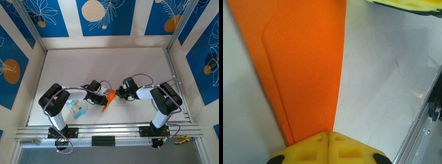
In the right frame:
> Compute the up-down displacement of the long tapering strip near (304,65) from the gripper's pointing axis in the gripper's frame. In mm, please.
up: 51 millimetres
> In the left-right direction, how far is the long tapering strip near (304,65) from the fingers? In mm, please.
left: 12 millimetres
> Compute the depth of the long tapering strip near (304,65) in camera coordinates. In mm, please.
71 millimetres
